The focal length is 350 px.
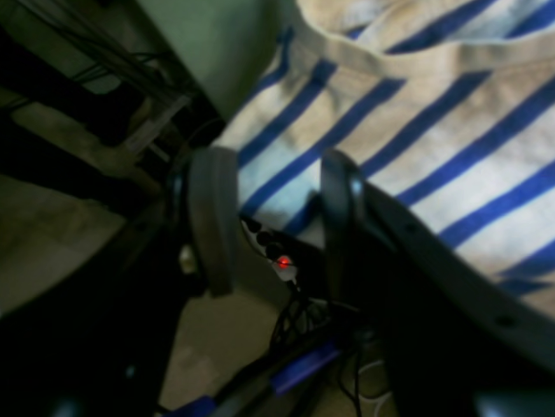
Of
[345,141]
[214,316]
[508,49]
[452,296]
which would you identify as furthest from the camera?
[214,316]

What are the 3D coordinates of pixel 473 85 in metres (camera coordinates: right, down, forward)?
(0.056, -0.035, 0.099)

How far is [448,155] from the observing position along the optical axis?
0.108 meters

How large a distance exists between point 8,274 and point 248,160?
1.516 meters

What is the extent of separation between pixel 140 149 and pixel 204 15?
1.010m

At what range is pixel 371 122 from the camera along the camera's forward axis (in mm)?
117

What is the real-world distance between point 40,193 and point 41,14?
0.804 m

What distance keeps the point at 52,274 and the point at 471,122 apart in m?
1.418

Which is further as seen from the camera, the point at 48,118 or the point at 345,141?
the point at 48,118

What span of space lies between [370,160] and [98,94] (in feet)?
3.927

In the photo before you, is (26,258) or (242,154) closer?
(242,154)

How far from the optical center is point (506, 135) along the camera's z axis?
101mm

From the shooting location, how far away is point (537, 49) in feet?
0.293

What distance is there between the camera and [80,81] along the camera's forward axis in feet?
4.065

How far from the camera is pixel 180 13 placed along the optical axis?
222 mm

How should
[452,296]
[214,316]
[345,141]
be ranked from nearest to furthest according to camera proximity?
1. [452,296]
2. [345,141]
3. [214,316]

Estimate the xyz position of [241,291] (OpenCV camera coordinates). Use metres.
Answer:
(-0.103, 0.236, 1.008)

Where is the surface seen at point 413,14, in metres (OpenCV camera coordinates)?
(0.043, -0.061, 0.109)

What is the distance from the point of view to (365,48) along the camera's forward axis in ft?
0.327

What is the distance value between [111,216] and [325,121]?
47.48 inches

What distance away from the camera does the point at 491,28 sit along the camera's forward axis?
0.102m

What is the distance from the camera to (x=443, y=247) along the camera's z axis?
7.2 cm

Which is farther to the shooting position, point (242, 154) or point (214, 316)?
point (214, 316)
